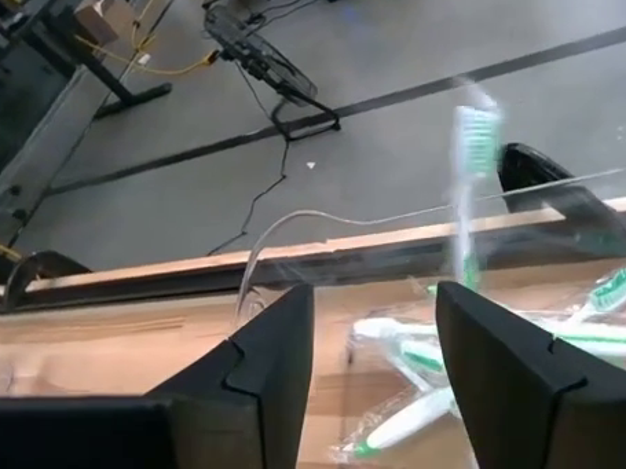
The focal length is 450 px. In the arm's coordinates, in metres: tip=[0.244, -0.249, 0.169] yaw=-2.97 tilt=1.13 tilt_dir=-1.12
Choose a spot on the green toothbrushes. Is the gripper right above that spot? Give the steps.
Green toothbrushes: pixel (607, 339)
Where the gripper would land: (536, 451)
Offset right in the image ≈ 0.050 m
Offset up in the image ≈ 0.040 m
Image right, in the arm's axes = (cos(yaw), sin(yaw)) = (cos(-2.97), sin(-2.97)) = (-0.985, -0.171)
Image up, in the arm's axes = (-sin(yaw), cos(yaw)) = (0.171, -0.985)
Move = offset right · image right + offset up · image up = 0.050 · (-0.985, -0.171) + 0.040 · (0.171, -0.985) = (-0.042, -0.048) m
Target = tip + move = (0.244, -0.249) + (-0.042, -0.048) = (0.202, -0.297) m
Distance to move = √((-0.042)² + (-0.048)²) = 0.064 m
Lined up (within 0.02 m)? 0.064 ≥ 0.02, so no
